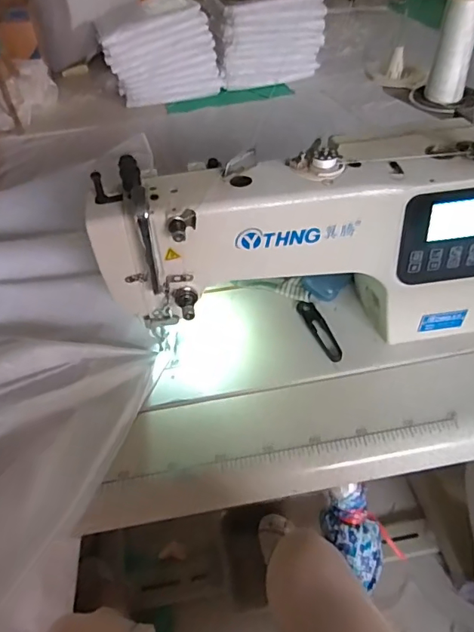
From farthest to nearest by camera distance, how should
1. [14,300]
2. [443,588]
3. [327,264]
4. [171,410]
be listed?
1. [443,588]
2. [14,300]
3. [171,410]
4. [327,264]

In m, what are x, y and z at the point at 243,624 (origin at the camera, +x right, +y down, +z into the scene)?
(0.013, 0.655, 1.069)

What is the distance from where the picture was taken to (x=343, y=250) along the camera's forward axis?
1.633 feet

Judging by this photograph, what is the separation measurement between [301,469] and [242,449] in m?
0.065

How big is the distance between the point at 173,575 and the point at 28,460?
2.552 ft

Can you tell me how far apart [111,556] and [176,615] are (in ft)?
0.628

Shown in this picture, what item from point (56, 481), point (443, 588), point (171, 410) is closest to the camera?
point (56, 481)

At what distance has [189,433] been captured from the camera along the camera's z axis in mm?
542

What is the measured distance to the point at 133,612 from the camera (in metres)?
1.105

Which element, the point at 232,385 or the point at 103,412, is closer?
the point at 103,412

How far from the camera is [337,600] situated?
541mm

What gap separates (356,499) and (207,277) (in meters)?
0.403

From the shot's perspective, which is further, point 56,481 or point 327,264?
point 327,264

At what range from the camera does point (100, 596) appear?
949 mm

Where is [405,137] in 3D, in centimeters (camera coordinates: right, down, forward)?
(18.2, -19.2, 52.9)

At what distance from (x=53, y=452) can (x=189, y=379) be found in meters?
0.176

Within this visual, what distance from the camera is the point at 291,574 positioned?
0.588 metres

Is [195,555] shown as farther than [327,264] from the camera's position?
Yes

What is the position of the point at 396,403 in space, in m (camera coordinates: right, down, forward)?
(0.177, 0.097, 0.556)

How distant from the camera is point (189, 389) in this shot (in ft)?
1.942

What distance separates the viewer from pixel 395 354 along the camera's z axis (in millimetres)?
604

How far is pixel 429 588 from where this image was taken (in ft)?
3.585

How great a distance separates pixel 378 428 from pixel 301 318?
0.576 ft
